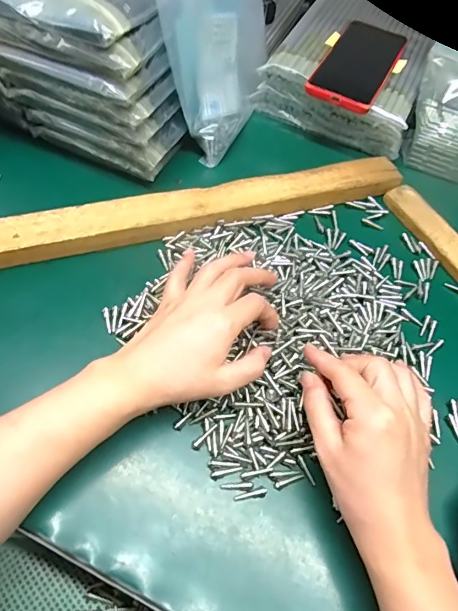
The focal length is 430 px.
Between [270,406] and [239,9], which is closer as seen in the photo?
[270,406]

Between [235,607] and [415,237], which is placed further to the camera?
[415,237]

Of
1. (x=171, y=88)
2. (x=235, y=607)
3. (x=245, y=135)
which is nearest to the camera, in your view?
(x=235, y=607)

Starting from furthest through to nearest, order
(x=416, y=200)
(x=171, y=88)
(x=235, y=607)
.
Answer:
(x=416, y=200)
(x=171, y=88)
(x=235, y=607)

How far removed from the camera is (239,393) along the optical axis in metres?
0.347

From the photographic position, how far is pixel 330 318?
0.385 m

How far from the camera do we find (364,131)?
0.507 metres

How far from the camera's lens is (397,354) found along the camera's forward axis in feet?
1.267

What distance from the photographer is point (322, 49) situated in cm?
51.0

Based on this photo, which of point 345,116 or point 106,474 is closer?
point 106,474

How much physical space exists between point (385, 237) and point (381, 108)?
0.148 metres

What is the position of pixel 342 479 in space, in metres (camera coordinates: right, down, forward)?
(0.073, 0.112, 0.274)

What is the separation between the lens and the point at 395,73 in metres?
0.503

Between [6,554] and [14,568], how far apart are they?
0.013 metres

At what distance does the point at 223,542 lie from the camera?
11.85 inches

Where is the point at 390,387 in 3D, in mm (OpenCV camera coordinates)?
(111, 56, 294)

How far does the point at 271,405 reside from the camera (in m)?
0.337

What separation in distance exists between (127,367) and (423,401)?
214 mm

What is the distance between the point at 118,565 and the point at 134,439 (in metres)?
0.084

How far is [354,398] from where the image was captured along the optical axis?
11.18 inches

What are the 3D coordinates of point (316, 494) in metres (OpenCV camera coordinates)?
(0.066, 0.144, 0.325)

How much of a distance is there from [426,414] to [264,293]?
161 mm

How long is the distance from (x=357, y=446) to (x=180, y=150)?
0.383m
